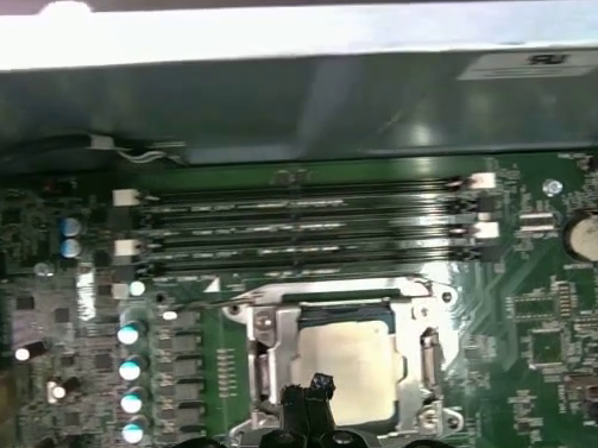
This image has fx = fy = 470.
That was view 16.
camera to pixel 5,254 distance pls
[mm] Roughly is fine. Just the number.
199

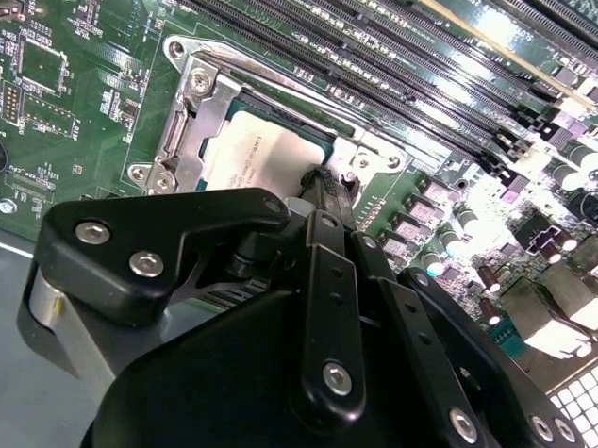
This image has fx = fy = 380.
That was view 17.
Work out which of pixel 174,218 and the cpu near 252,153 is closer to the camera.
pixel 174,218

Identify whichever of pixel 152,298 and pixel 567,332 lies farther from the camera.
pixel 567,332

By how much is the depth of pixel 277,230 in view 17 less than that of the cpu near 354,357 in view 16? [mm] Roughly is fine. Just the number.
90

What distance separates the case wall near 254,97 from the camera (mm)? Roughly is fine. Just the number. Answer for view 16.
125

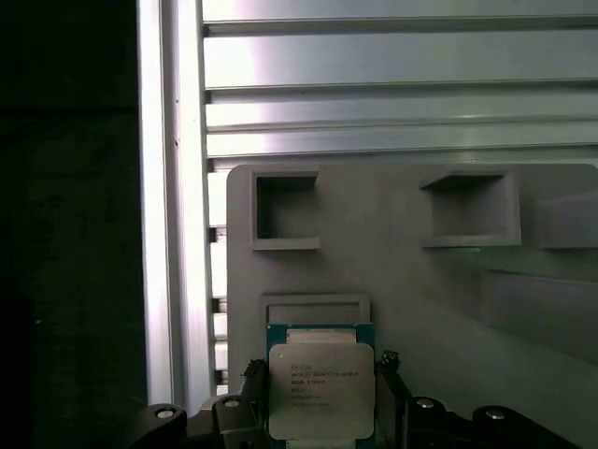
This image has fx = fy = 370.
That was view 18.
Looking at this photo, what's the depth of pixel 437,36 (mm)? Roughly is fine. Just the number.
220

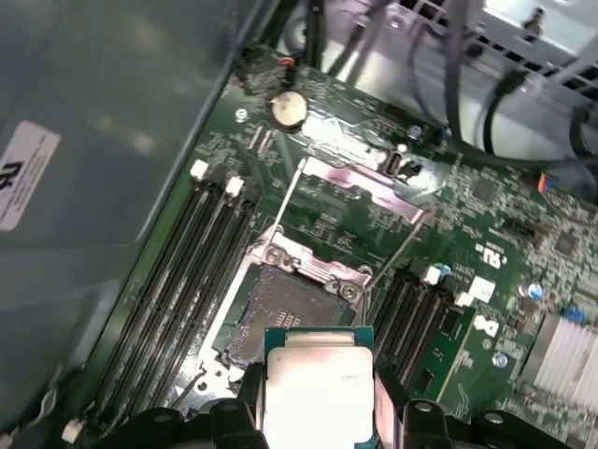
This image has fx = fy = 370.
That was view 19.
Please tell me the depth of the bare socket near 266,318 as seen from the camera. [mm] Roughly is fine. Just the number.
205

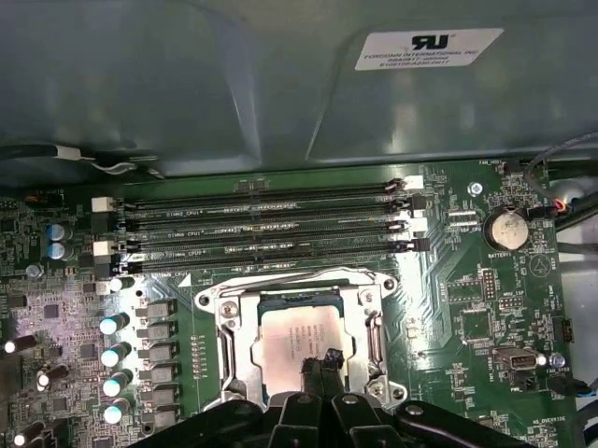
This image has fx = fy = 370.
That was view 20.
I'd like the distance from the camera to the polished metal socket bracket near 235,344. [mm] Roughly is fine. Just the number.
181

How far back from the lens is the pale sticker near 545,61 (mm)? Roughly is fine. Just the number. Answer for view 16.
103

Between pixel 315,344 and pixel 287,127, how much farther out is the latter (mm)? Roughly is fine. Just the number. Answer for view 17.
73

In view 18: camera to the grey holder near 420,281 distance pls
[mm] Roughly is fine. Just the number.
207

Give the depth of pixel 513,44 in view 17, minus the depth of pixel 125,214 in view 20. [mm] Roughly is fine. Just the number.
-50

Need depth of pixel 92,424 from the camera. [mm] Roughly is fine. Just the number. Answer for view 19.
189

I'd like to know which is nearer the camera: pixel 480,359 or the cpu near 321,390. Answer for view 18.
cpu near 321,390

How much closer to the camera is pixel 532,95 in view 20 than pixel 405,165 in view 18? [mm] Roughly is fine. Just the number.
90

